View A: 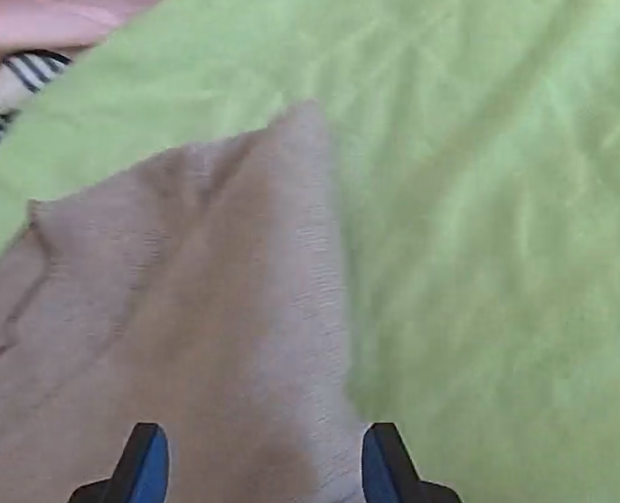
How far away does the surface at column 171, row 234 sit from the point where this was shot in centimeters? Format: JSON {"answer_cm": 25.5}
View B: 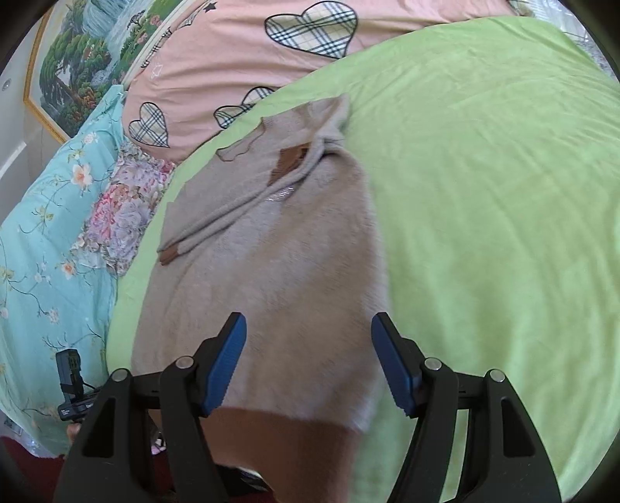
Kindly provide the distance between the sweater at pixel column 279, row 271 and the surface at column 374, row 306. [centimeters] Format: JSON {"answer_cm": 10.2}
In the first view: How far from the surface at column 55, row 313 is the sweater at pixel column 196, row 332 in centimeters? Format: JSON {"answer_cm": 11.4}
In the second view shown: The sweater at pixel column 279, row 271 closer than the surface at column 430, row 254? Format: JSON {"answer": false}
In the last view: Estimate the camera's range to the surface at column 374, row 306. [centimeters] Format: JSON {"answer_cm": 13.4}
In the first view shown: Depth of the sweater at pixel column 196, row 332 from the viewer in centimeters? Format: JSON {"answer_cm": 20.9}
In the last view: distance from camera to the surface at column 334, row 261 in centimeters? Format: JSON {"answer_cm": 18.2}
